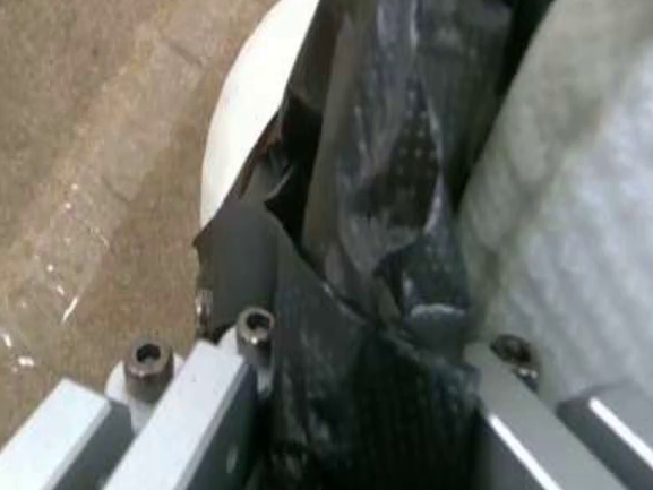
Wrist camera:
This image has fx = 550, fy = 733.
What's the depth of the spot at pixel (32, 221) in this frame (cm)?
Along the camera's viewing axis, the spot at pixel (32, 221) is 39.8 cm out.
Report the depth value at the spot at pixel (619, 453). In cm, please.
Relative to the camera, the spot at pixel (619, 453) sits at a depth of 8.9 cm.
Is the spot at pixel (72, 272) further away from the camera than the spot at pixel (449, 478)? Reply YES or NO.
YES.
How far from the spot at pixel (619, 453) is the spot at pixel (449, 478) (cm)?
Between the spot at pixel (449, 478) and the spot at pixel (619, 453), the distance is 2.4 cm.
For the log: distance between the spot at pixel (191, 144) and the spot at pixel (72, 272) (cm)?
The distance of the spot at pixel (191, 144) from the spot at pixel (72, 272) is about 12.6 cm.
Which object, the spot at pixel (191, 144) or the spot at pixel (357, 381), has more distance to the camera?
Looking at the spot at pixel (191, 144) and the spot at pixel (357, 381), the one further back is the spot at pixel (191, 144).
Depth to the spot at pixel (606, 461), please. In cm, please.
The distance between the lens and the spot at pixel (606, 461) is 9.1 cm.
